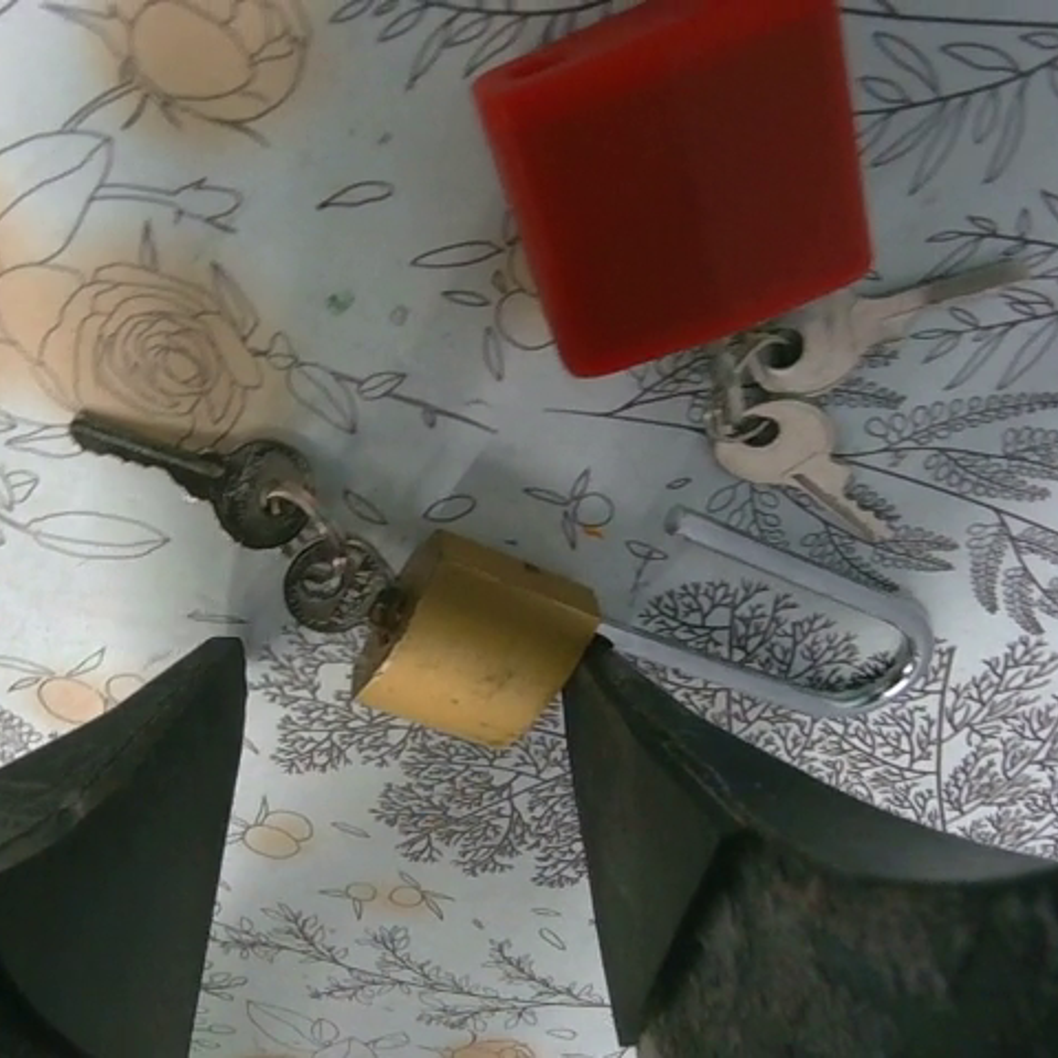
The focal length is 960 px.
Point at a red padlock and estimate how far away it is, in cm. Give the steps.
Location: (679, 164)
Opposite edges: (516, 224), (853, 112)
Size in the image = sqrt((853 - 516)^2 + (224 - 112)^2) = 355 px
Actual size ≈ 3.3 cm
Depth = focal length * actual size / size in the image = 960 * 3.3 / 355 = 8.9 cm
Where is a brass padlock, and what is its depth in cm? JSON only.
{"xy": [477, 638], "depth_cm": 13.3}
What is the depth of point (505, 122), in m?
0.089
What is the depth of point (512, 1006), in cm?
21.3
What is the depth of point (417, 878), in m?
0.186
